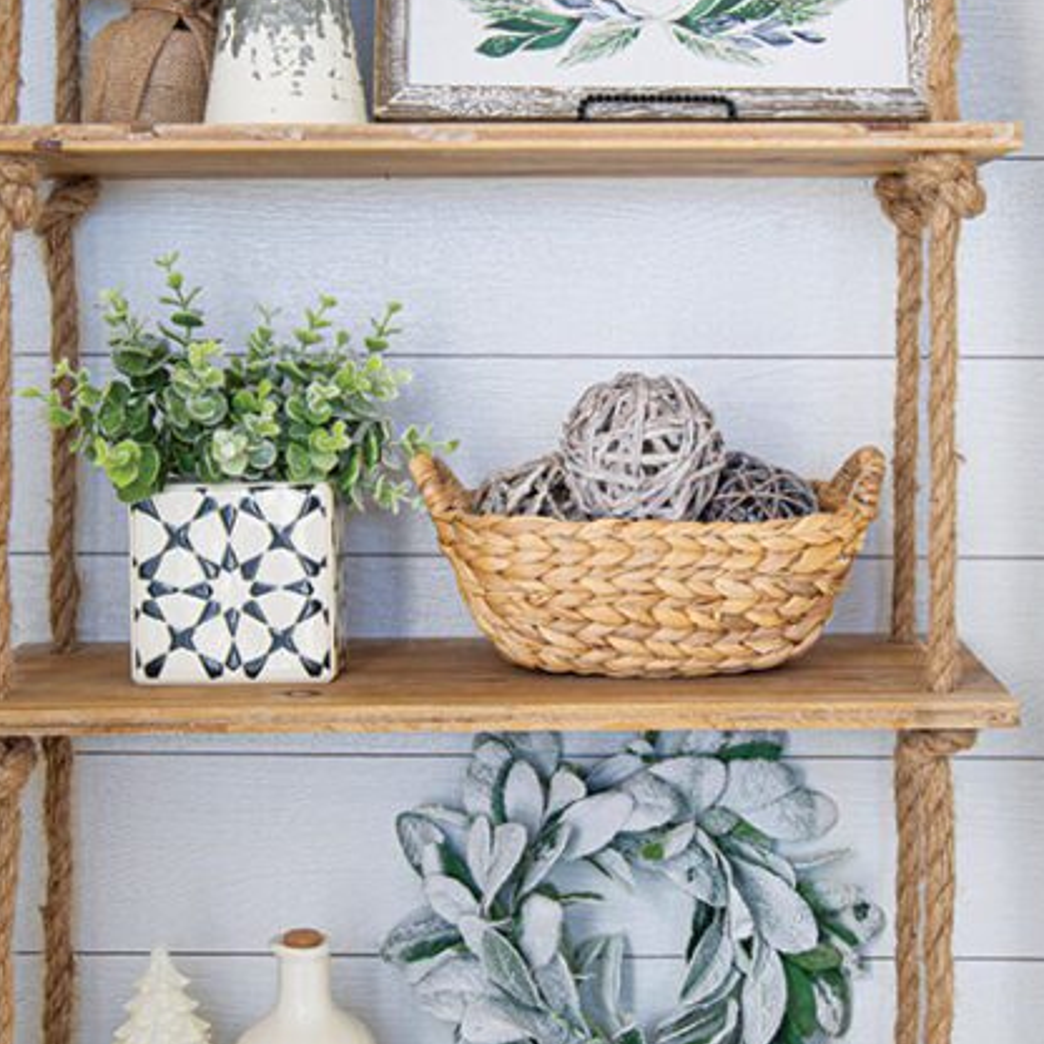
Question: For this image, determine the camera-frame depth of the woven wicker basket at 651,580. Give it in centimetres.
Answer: 149.5 centimetres

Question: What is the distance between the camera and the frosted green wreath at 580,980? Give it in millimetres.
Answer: 1690 millimetres

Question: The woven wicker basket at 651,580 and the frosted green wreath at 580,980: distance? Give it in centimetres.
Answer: 34.1 centimetres

